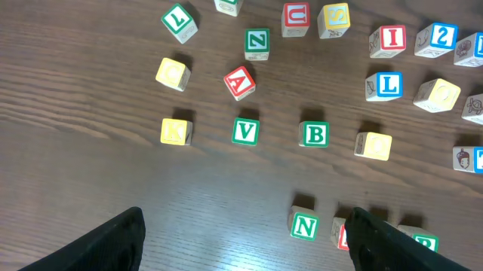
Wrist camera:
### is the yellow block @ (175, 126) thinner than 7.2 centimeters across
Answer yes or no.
yes

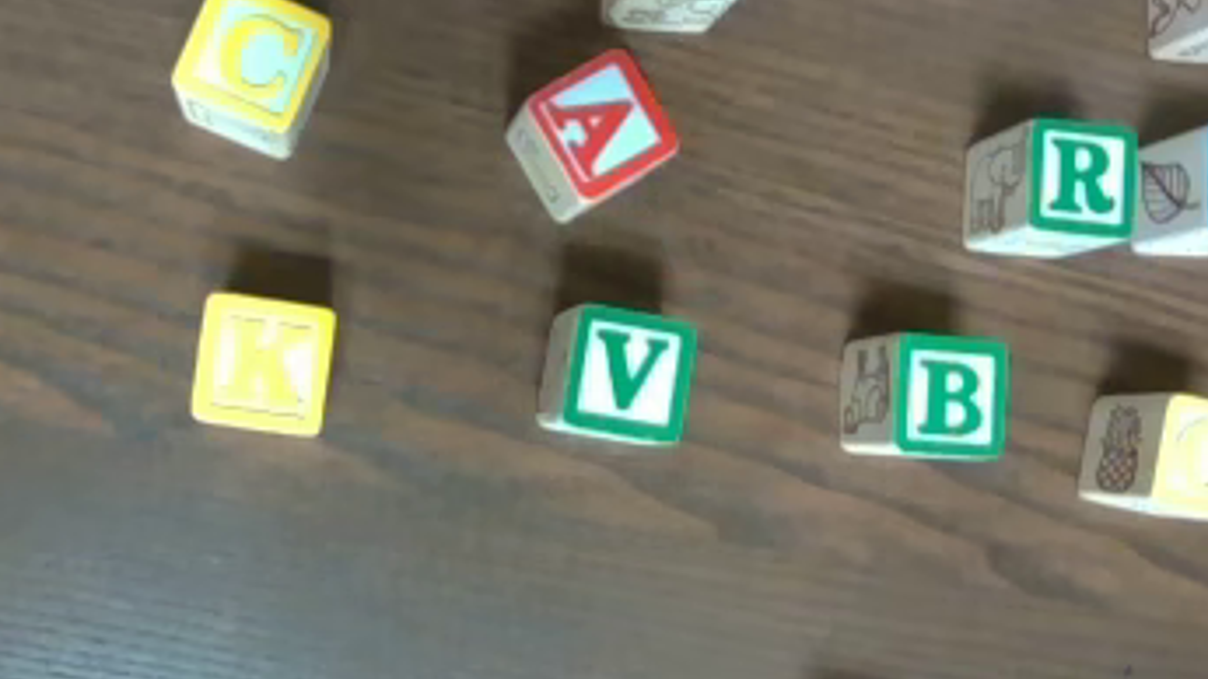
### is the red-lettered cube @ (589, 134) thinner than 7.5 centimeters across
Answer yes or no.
yes

